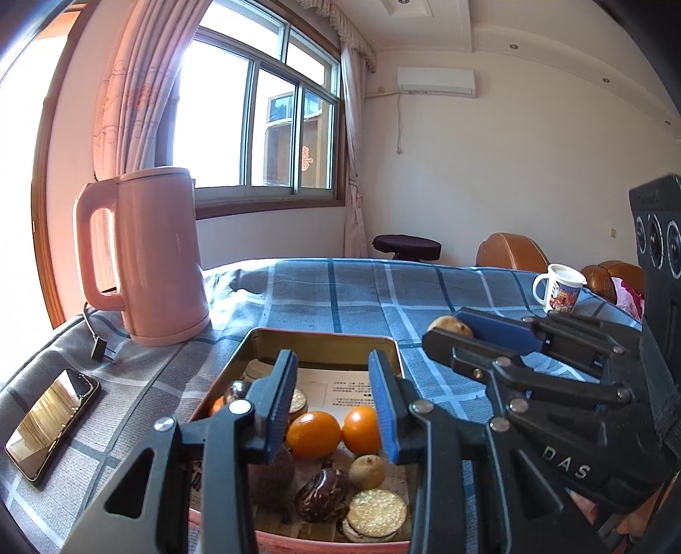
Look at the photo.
**Question:** Between the spot at x=473, y=356 and the checked cloth at x=349, y=290, which is further from where the shot was taken?
**Answer:** checked cloth at x=349, y=290

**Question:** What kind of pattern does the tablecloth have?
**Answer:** A blue and white plaid

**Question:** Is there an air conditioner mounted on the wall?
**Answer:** Yes, a white air conditioner is mounted high on the back wall.

**Question:** How far apart are the spot at x=217, y=322 and the checked cloth at x=349, y=290 in real space, point to point (inches)? Leave out the unit.
**Answer:** 8.7

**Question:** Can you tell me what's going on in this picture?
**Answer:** Black gripper jaws with blue tips reach over a tray of small fruits and snacks on a cloth-covered table, with a pink kettle, a phone and a mug nearby in a sunlit room.

